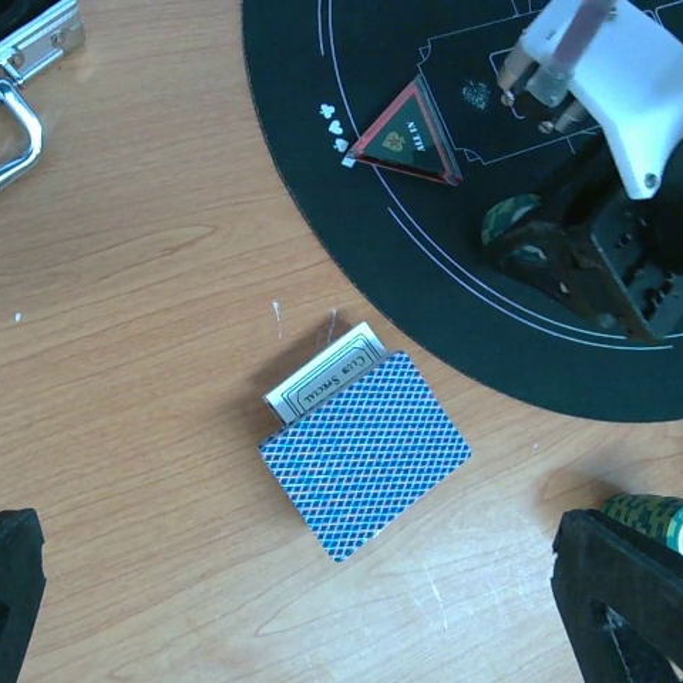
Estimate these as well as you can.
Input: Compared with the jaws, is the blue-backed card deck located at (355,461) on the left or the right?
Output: right
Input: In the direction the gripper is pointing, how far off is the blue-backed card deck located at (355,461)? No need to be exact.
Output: ~14 centimeters
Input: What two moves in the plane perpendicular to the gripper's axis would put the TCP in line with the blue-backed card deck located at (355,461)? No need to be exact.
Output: right by 3 centimeters; down by 9 centimeters
